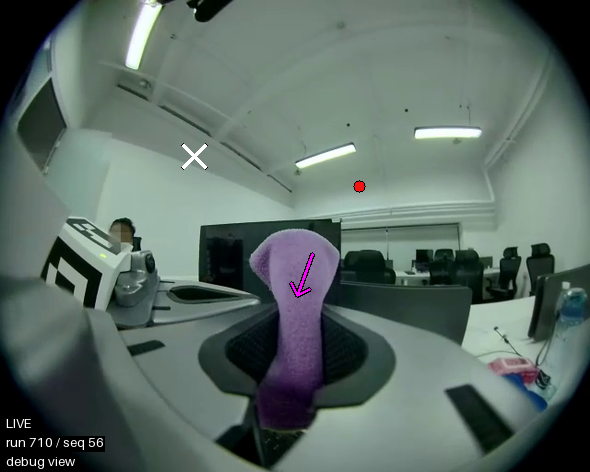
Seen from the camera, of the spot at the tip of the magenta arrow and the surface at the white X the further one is the surface at the white X.
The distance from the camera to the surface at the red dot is 3.14 metres.
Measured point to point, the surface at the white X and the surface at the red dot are 3.63 metres apart.
